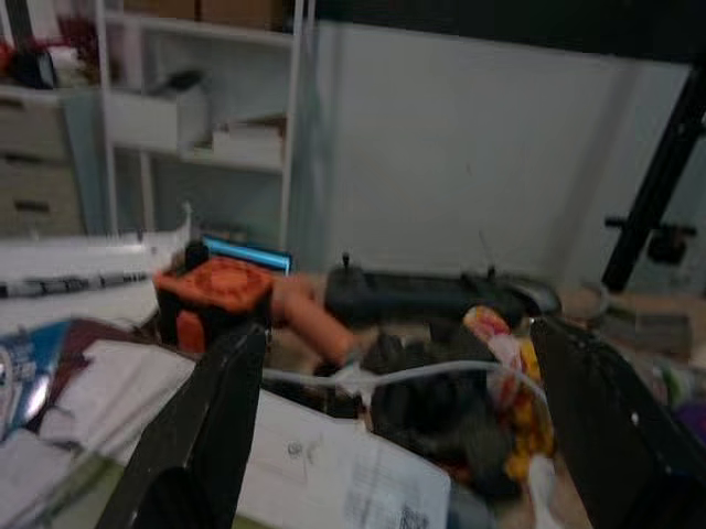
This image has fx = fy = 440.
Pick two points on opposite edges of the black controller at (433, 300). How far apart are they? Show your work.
True size ~ 23.7 cm
Endpoints: (326, 286), (537, 314)
Apparent size = sqrt((537 - 326)**2 + (314 - 286)**2) = 213 px
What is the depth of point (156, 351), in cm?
23.9
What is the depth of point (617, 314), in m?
0.48
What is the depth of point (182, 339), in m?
0.34
